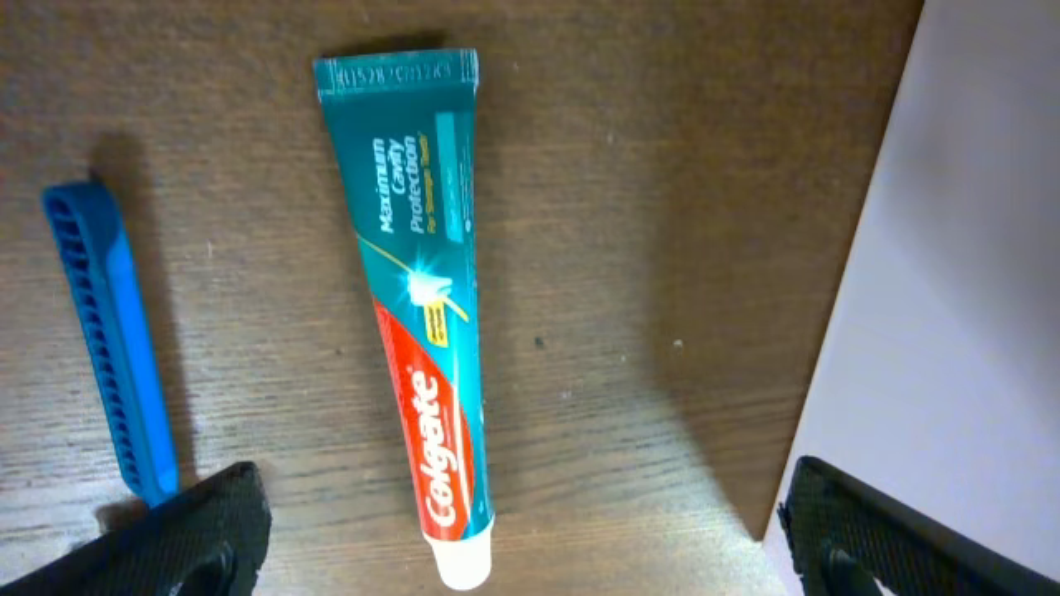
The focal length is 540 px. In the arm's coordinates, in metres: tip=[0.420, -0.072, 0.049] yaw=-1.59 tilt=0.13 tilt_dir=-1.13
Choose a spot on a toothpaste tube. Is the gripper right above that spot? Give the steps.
Toothpaste tube: at (395, 96)
Going straight down, the gripper lands at: (503, 339)
Gap right in the picture ≈ -0.023 m
Gap up in the picture ≈ 0.063 m
Picture right, in the arm's axes = (cos(yaw), sin(yaw)) = (cos(-1.59), sin(-1.59)) = (-0.019, -1.000)
Picture up, in the arm's axes = (-sin(yaw), cos(yaw)) = (1.000, -0.019)
Move = gap right × picture right + gap up × picture up = -0.023 × (-0.019, -1.000) + 0.063 × (1.000, -0.019) = (0.063, 0.022) m
Goal = tip + move = (0.420, -0.072) + (0.063, 0.022) = (0.483, -0.050) m
Distance to move = √(0.063² + 0.022²) = 0.067 m
Lined up (within 0.02 m)? 0.067 ≥ 0.02, so no
